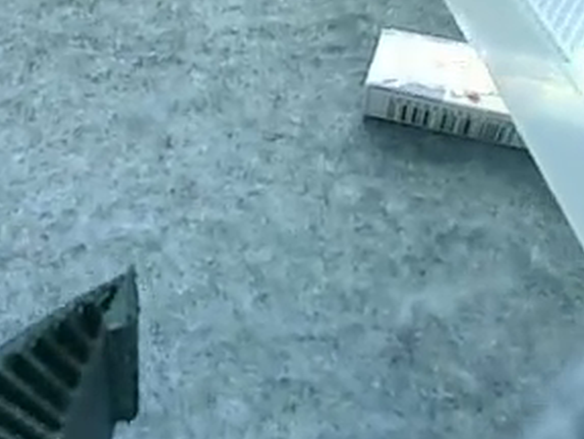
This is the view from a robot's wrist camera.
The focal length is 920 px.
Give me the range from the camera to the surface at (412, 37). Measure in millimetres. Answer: 218 millimetres.
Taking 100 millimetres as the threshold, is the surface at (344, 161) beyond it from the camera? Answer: Yes.
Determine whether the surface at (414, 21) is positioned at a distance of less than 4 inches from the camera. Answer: No.
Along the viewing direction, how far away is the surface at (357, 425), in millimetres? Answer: 194 millimetres.
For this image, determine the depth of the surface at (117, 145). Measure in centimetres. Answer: 22 centimetres.
